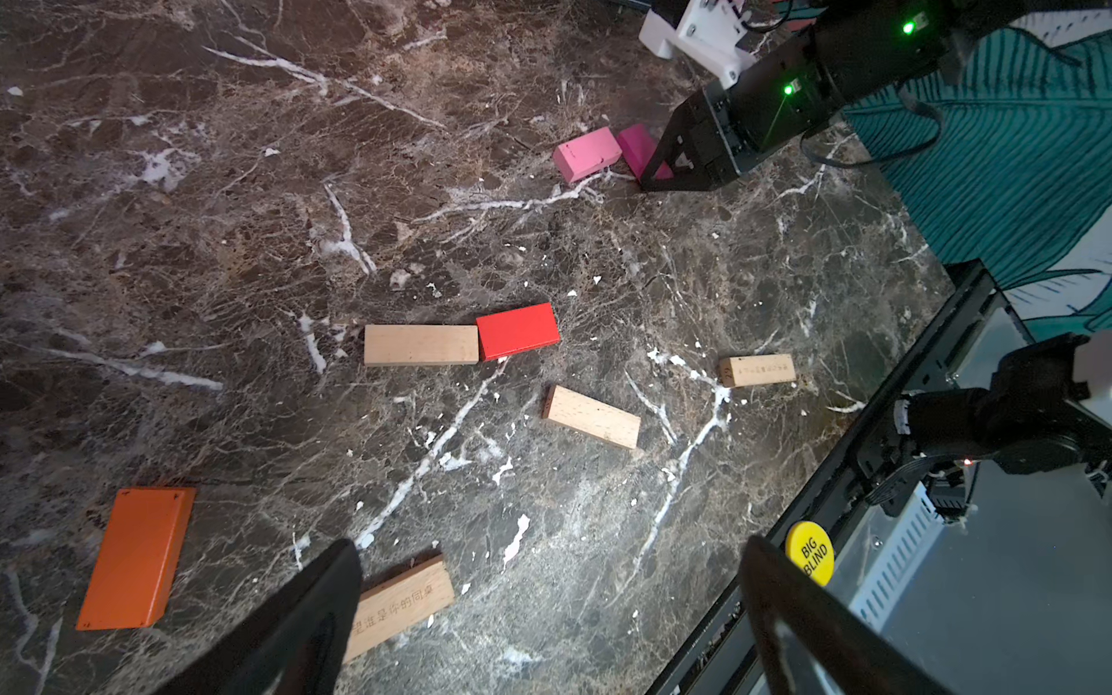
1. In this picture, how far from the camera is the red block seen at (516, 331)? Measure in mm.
Approximately 292mm.
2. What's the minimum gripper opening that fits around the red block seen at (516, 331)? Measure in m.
0.031m
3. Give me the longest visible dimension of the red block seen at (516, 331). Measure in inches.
around 2.4in
